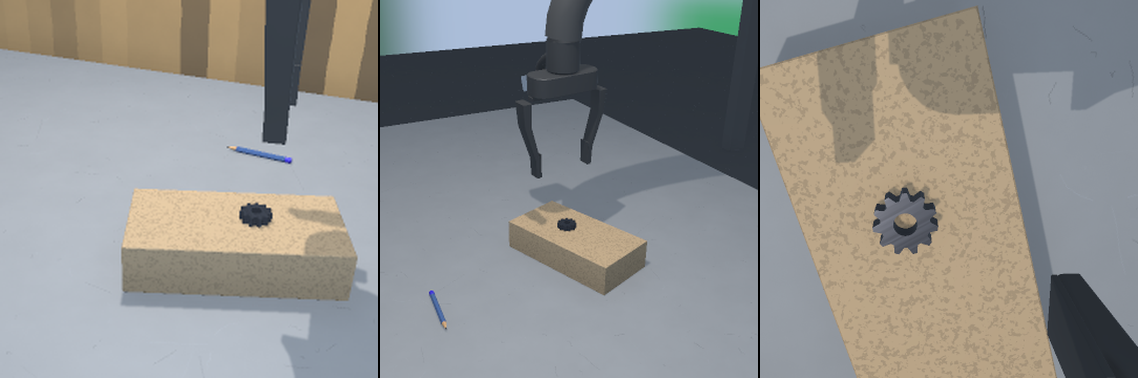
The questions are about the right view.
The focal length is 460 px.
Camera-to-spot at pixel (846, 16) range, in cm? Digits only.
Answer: 22.8
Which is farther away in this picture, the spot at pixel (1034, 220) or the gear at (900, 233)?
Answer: spot at pixel (1034, 220)
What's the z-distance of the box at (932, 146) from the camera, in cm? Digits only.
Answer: 20.4
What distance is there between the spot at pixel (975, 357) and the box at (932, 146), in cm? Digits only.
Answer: 11.3
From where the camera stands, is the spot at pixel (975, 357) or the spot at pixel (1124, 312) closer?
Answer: spot at pixel (975, 357)
